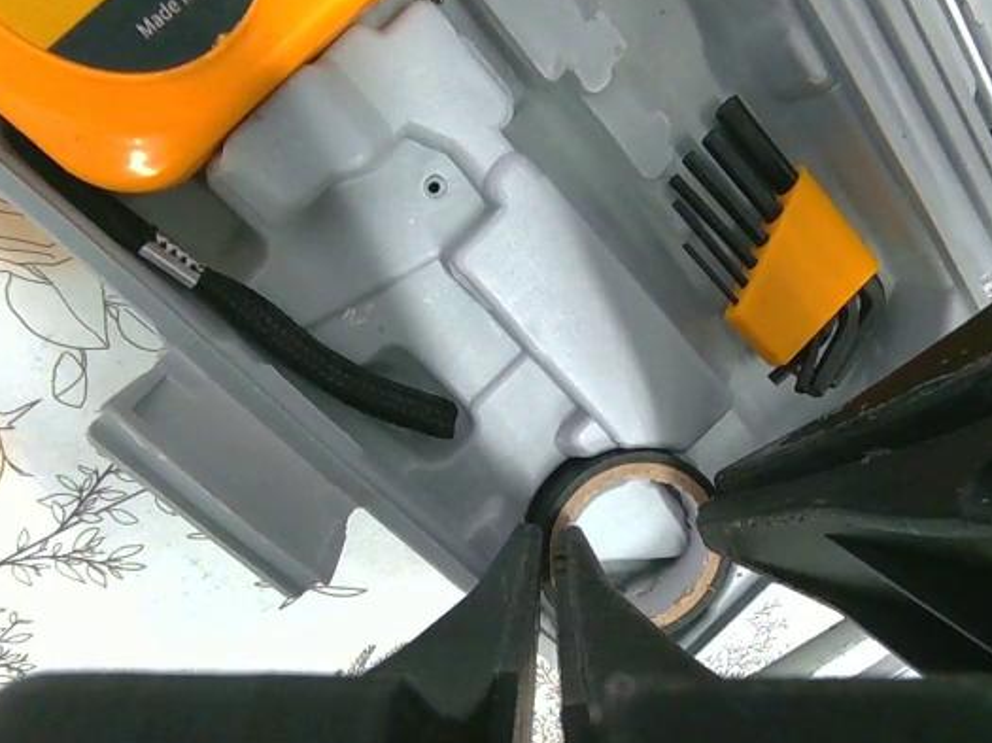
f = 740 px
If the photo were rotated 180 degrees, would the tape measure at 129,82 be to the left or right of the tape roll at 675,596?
right
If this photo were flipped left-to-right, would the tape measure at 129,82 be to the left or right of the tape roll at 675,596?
right
